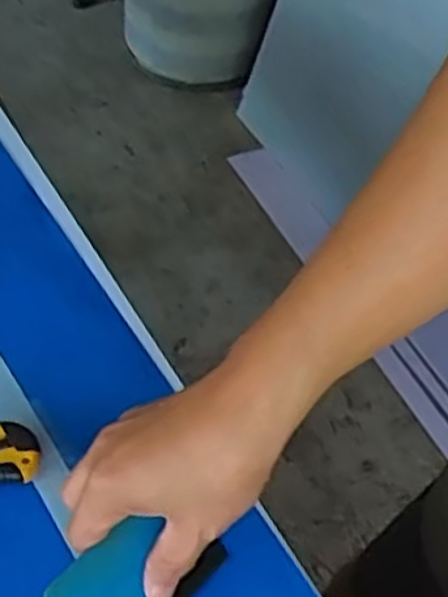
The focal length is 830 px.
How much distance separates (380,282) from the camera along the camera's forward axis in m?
0.402

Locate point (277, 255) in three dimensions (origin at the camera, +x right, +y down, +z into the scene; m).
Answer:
(0.104, -0.086, 1.680)

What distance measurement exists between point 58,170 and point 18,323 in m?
1.249

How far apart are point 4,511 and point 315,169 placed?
1645 mm

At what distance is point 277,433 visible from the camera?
40.4 cm

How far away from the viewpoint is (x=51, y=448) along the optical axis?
54.3 centimetres

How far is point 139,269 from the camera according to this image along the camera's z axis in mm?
1682

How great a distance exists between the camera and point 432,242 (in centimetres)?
39.9

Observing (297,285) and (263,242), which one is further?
(263,242)

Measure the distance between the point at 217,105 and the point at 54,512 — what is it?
1655mm

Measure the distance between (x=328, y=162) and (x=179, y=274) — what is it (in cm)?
57.8

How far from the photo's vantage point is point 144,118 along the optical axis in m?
2.000

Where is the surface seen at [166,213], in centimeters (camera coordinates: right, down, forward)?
(-12.6, -18.3, 179.2)

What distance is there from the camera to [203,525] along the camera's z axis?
0.420m

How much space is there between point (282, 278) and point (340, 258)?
49.42 inches

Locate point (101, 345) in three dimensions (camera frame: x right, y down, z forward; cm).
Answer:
(-9.6, 3.7, 63.9)

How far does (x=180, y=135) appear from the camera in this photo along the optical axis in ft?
6.470

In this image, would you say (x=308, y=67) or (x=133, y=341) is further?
(x=308, y=67)

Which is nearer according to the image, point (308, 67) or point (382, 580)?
point (382, 580)

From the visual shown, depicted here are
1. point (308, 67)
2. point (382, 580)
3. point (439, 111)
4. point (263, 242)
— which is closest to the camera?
point (439, 111)

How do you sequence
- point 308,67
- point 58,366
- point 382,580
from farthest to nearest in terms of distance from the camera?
point 308,67, point 382,580, point 58,366

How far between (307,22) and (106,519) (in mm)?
1702

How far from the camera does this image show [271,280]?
1642mm
